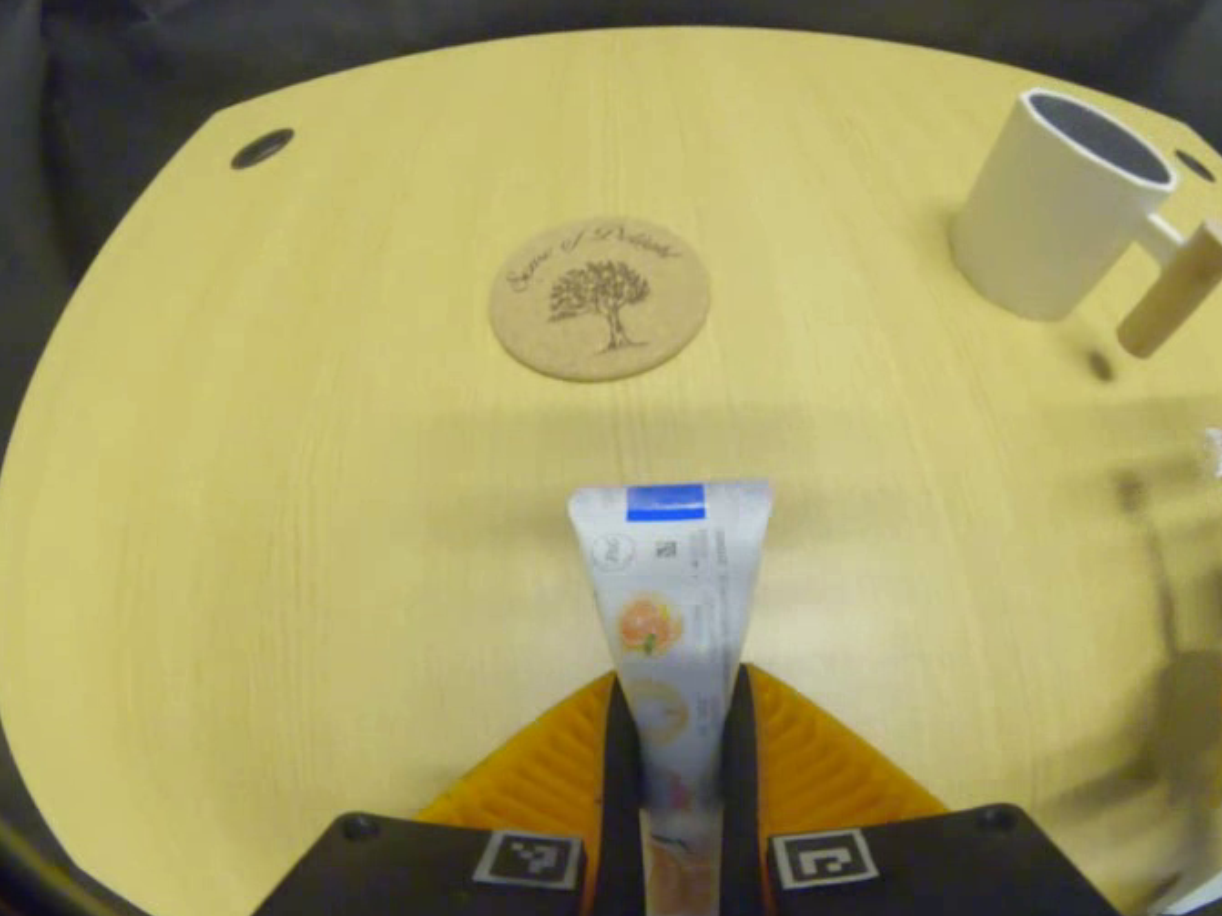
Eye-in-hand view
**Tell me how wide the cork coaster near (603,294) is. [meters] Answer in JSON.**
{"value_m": 0.103}

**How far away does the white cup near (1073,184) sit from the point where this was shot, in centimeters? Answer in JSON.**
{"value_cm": 18.4}

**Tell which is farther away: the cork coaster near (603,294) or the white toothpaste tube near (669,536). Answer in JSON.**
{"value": "cork coaster"}

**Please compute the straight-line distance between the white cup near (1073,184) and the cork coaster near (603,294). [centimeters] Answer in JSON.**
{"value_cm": 21.9}

